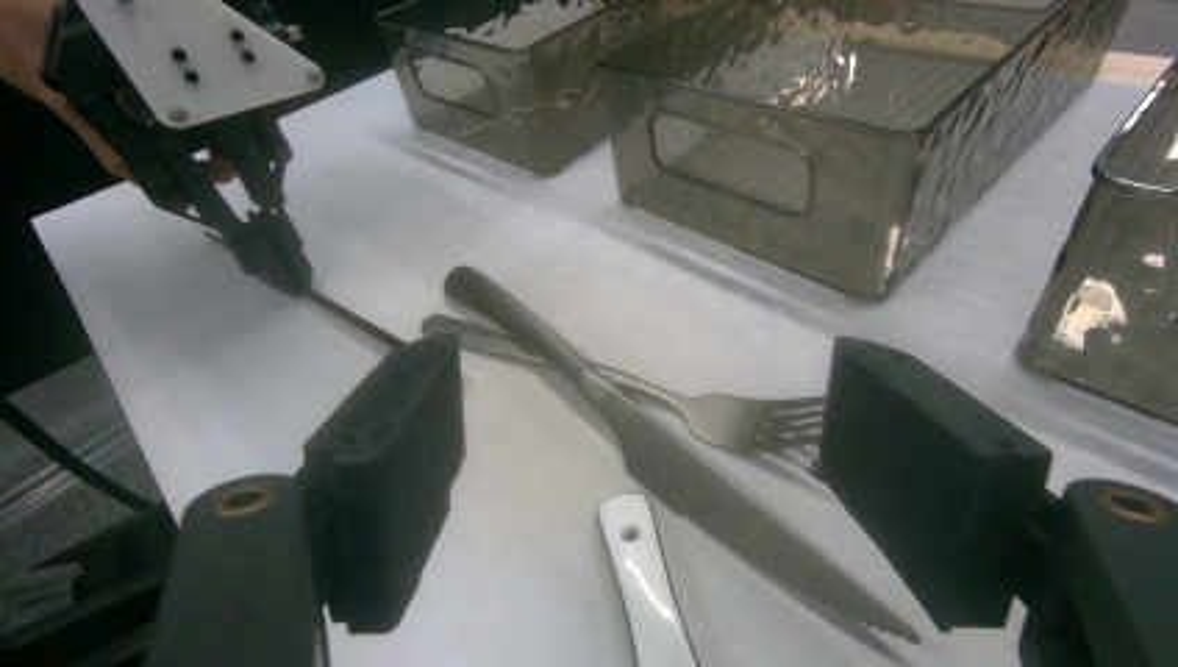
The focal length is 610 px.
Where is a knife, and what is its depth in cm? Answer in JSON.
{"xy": [668, 465], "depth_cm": 21.0}
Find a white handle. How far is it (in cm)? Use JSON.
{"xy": [640, 585], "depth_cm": 17.3}
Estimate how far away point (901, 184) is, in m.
0.211
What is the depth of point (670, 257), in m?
0.294
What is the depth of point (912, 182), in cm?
21.1
